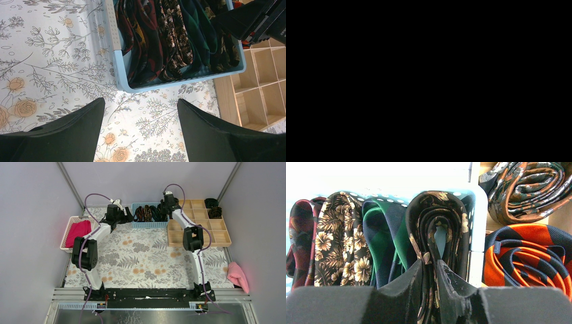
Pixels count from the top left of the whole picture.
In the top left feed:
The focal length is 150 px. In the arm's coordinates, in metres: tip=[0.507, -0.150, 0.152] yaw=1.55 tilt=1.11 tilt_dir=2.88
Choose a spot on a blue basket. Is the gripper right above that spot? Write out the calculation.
Blue basket: at (162, 86)
Spot straight below the gripper: (111, 104)
Error right in the picture ≈ 0.059 m
Error up in the picture ≈ 0.027 m
Picture right, in the arm's axes = (cos(yaw), sin(yaw)) = (cos(1.55), sin(1.55)) = (0.021, 1.000)
Picture up, in the arm's axes = (-sin(yaw), cos(yaw)) = (-1.000, 0.021)
Move = error right × picture right + error up × picture up = 0.059 × (0.021, 1.000) + 0.027 × (-1.000, 0.021) = (-0.026, 0.060) m
Target = tip + move = (0.507, -0.150) + (-0.026, 0.060) = (0.481, -0.090) m
Length of the move = √((-0.026)² + 0.060²) = 0.065 m
Lined up (within 0.02 m)? 0.065 ≥ 0.02, so no
